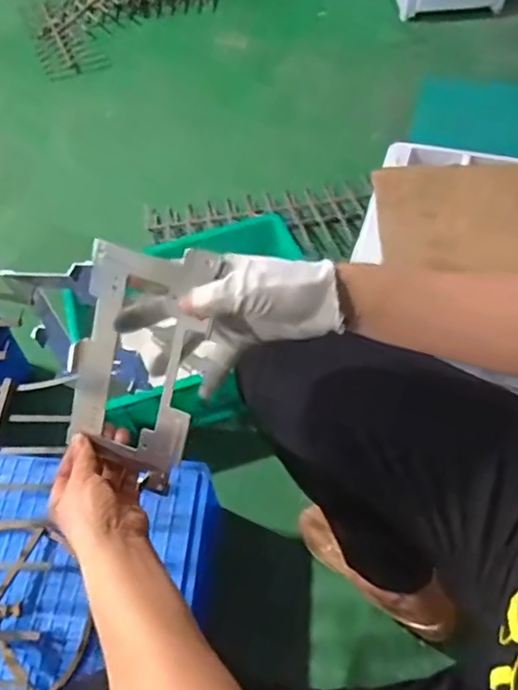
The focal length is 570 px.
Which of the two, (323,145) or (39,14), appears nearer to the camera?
(323,145)

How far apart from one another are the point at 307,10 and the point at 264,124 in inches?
14.46

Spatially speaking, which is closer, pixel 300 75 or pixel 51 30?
pixel 300 75

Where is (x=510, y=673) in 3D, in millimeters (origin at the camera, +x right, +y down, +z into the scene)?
(120, 157, 278)

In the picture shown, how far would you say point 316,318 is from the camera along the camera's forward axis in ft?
1.427

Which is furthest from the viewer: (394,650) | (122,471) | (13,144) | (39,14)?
(39,14)

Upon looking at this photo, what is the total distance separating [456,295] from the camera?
1.445 ft

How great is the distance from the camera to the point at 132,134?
148.3 cm

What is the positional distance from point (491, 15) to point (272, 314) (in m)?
1.511

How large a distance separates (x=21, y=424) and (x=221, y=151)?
1004 mm

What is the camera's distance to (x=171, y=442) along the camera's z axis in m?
0.490

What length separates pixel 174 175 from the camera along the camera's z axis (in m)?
1.536

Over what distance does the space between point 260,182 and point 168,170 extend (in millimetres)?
262

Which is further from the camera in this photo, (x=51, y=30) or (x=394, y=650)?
(x=51, y=30)

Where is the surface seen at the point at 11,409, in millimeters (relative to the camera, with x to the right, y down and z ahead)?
(-294, 76, 661)

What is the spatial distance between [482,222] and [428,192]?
8.2 cm

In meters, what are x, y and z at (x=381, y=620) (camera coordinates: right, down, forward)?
(0.164, 0.369, 0.771)

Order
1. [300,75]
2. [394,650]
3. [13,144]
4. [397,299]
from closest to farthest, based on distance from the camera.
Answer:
1. [397,299]
2. [394,650]
3. [300,75]
4. [13,144]

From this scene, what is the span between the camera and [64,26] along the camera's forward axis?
1.582m

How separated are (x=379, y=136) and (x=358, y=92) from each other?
4.78 inches

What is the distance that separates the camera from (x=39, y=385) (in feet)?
2.202

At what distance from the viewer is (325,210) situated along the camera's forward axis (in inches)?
46.34

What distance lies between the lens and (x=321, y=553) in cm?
81.3
